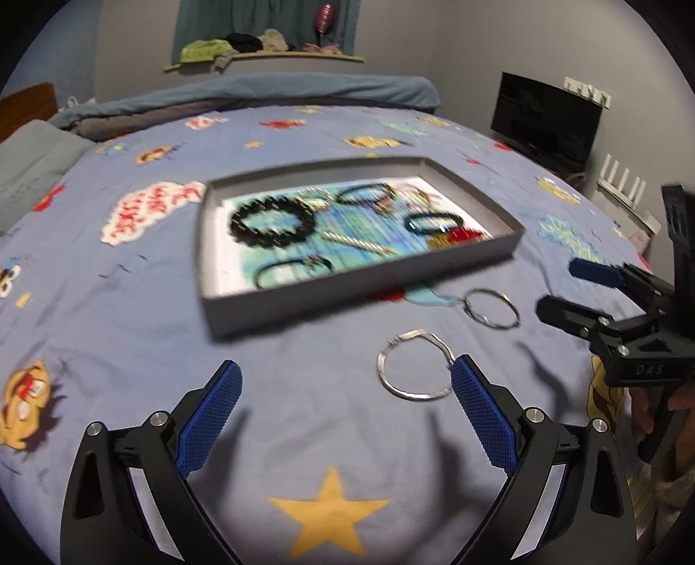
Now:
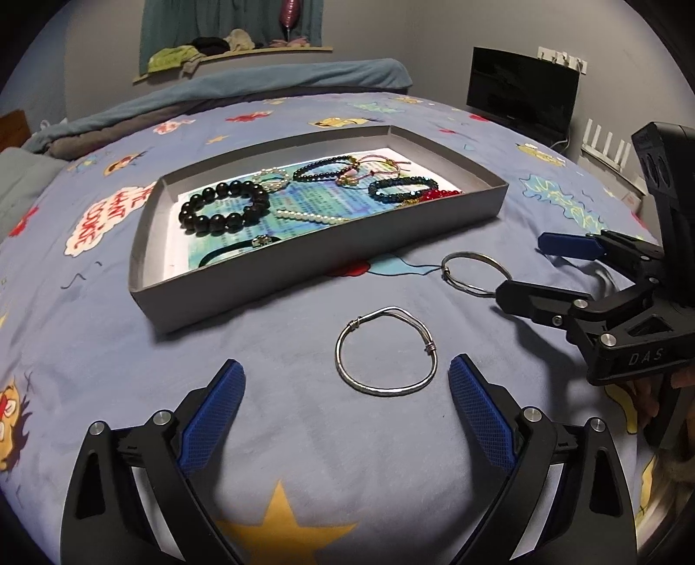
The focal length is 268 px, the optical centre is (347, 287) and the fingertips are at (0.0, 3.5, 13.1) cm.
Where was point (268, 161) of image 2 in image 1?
[311, 179]
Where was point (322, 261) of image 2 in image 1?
[369, 287]
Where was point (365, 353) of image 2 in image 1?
[402, 366]
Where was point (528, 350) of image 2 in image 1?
[531, 375]
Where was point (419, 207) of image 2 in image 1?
[449, 249]
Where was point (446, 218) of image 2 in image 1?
[470, 257]
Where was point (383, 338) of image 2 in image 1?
[415, 355]
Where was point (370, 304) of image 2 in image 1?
[406, 327]
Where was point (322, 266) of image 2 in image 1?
[368, 291]
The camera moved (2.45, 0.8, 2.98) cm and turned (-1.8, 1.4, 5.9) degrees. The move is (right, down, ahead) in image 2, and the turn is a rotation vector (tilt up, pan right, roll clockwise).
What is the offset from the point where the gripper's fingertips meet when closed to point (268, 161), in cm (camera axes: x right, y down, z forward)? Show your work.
In image 1: (311, 179)
Lens distortion: too large to triangulate
Estimated depth ≈ 26.6 cm
Right of the camera ≈ -8.7 cm
Down from the camera ≈ -14.0 cm
From the fingertips = (right, down, depth) - fingertips = (-8.7, -14.0, 26.6) - (0.0, 3.5, 13.1) = (-8.7, -17.5, 13.5) cm
Would the fingertips close on that exact spot? no
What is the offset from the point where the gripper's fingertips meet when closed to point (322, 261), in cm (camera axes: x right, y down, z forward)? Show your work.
In image 1: (369, 287)
Lens distortion: small
Without the rotation = (369, 287) rotated by (1.8, -1.4, -5.9) degrees = (362, 277)
Disparity in x = 362 - 322 = 40 px
Pixels from centre = 362 - 347 = 15 px
Depth = (focal length * move right - pixels from centre * move ahead) / disparity = (268 * 2.45 - 15 * 2.98) / 40 = (656.6 - 44.7) / 40 = 611.9 / 40 = 15.3 cm
Right of the camera = (x - centre x) * depth / focal length = (322 - 347) * 15.3 / 268 = -1.4 cm
Down from the camera = (y - centre y) * depth / focal length = (261 - 287) * 15.3 / 268 = -1.5 cm
From the fingertips = (right, down, depth) - fingertips = (-1.4, -1.5, 15.3) - (0.0, 3.5, 13.1) = (-1.4, -5.0, 2.2) cm
Would the fingertips close on that exact spot? no
